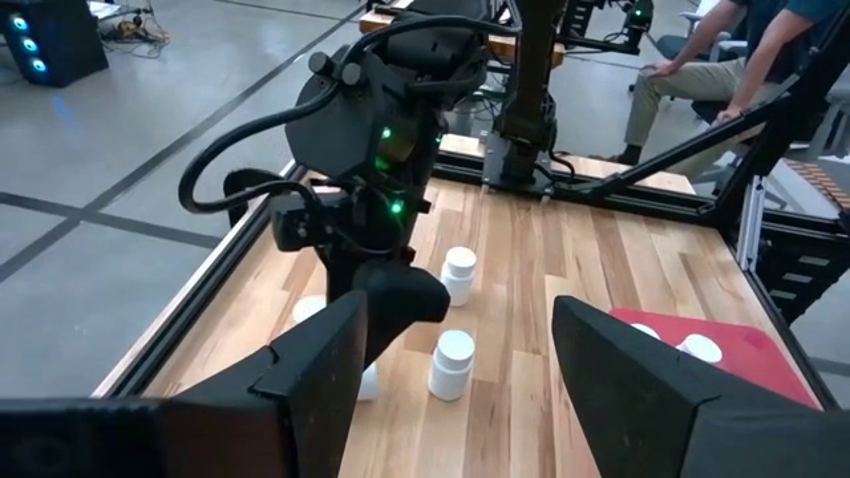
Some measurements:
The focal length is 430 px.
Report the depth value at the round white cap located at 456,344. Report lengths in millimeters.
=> 418 millimeters
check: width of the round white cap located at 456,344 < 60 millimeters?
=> Yes
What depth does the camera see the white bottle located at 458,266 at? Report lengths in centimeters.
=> 50.8 centimeters
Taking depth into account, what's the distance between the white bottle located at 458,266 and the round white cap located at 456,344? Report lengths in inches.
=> 4.5 inches
